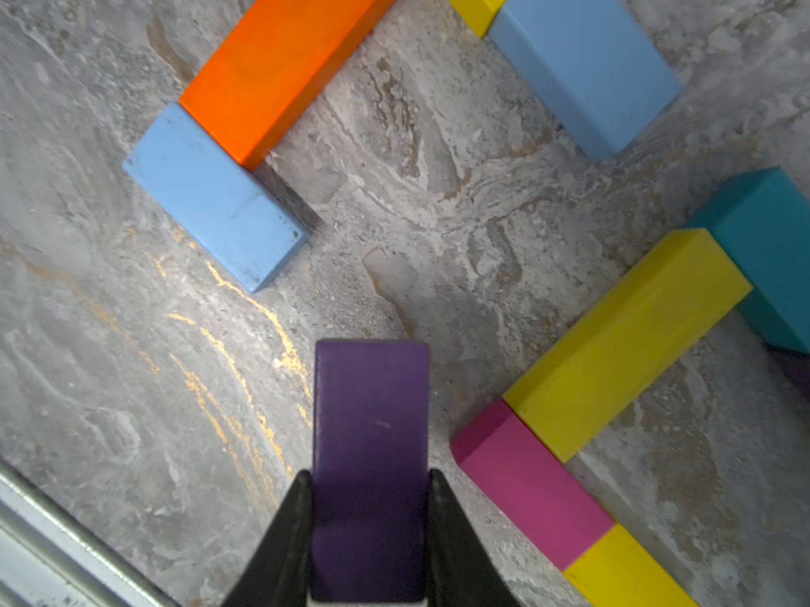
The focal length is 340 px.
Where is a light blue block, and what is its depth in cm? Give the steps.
Pixel: (216, 193)
Edge pixels: (185, 228), (243, 168)
Apparent span = √((243 − 185)² + (228 − 168)²) = 83 px
Physical span ≈ 2.8 cm
Depth = focal length × physical span / apparent span = 340 × 2.8 / 83 = 11.5 cm
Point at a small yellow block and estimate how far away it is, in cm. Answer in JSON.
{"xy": [627, 572], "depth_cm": 13.4}
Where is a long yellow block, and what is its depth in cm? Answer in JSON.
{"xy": [627, 340], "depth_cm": 12.3}
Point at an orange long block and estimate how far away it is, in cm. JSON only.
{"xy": [270, 68], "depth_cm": 11.3}
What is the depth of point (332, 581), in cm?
8.4
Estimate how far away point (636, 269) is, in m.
0.131
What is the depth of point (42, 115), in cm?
12.8
